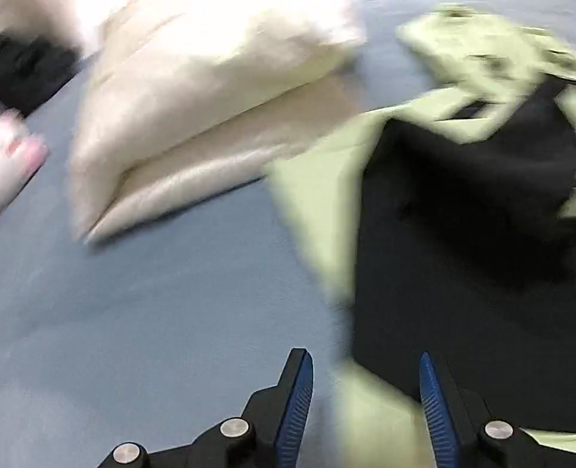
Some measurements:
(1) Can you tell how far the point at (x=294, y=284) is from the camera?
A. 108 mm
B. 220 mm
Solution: B
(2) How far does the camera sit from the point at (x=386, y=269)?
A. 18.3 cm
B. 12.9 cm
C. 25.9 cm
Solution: A
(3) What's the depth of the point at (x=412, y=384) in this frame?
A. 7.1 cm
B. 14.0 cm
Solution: B
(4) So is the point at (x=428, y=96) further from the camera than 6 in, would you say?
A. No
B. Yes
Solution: B
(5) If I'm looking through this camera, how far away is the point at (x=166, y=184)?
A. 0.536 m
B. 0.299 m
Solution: B
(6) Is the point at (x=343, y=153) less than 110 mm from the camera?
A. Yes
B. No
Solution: B
